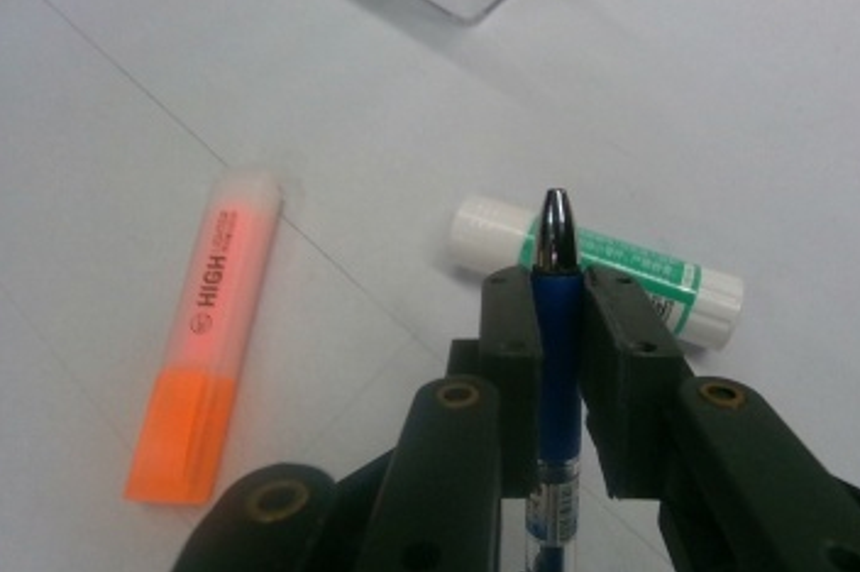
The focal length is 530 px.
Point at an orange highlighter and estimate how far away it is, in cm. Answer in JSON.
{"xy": [177, 453], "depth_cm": 16.4}
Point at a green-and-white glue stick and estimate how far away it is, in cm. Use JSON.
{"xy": [695, 294], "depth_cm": 16.4}
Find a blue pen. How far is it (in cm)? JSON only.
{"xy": [555, 429], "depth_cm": 9.8}
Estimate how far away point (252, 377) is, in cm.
18.5
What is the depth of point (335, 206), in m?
0.209
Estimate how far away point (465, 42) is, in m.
0.237
